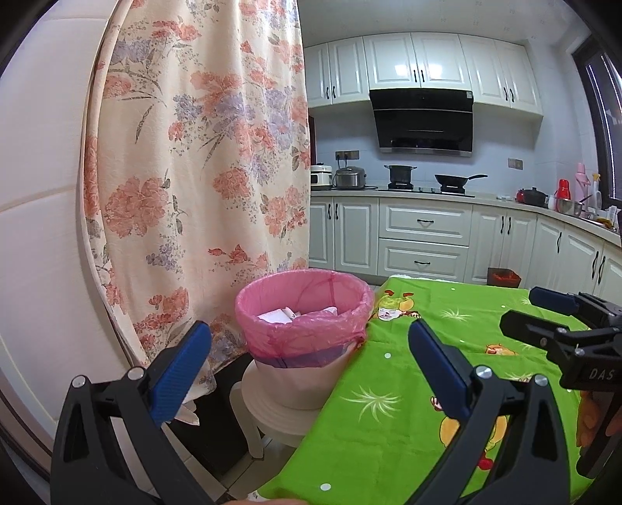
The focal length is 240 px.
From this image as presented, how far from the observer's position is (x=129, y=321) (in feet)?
0.932

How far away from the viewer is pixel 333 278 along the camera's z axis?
51.4 centimetres

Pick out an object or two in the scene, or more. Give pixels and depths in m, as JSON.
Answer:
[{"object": "black range hood", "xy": [422, 121], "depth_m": 1.669}, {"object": "flowered curtain", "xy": [194, 163], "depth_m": 0.409}, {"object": "wok", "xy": [455, 180], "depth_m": 1.618}, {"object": "rice cooker", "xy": [350, 178], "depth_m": 2.031}, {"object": "bright green cartoon tablecloth", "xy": [408, 373], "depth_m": 0.306}, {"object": "pot", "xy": [400, 173], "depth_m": 1.830}]

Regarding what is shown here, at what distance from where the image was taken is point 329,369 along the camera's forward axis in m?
0.332

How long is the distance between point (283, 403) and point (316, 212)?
5.808 feet

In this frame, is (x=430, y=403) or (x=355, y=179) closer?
(x=430, y=403)

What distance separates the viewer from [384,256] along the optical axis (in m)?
1.872

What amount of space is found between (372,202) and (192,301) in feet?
5.341

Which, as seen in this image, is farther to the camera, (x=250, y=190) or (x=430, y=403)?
(x=250, y=190)

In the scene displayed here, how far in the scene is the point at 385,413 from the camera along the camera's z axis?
245mm

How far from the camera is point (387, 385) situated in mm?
290

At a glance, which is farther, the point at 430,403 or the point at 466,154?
the point at 466,154

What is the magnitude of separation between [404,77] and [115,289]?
2.281m

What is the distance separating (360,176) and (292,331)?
200.4 centimetres

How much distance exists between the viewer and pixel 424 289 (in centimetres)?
55.4

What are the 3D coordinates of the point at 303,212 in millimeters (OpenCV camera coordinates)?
(-20, -142, 776)

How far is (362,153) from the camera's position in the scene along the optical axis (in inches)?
87.49

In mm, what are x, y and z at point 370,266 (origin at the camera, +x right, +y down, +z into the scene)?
(507, 88, 1956)
